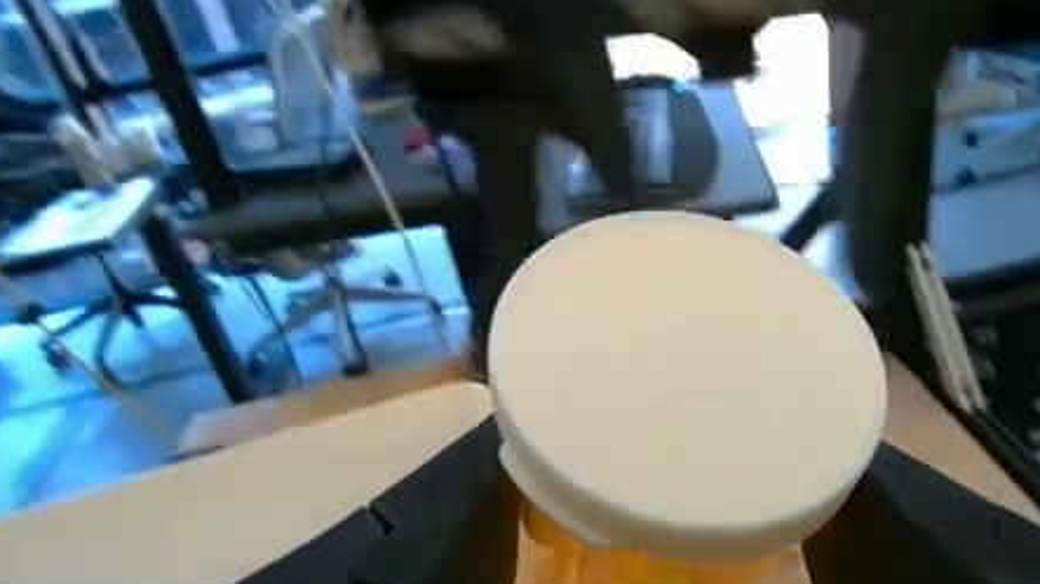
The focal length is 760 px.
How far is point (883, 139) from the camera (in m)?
0.174
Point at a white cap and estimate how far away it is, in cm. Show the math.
Position in the image: (691, 371)
Edges: (491, 385), (883, 385)
Span in the image = 883 - 491 = 392 px
True span ≈ 5.0 cm
Depth = focal length * true span / span in the image = 760 * 5.0 / 392 = 9.7 cm
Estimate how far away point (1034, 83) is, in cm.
265.8
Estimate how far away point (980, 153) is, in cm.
300.6
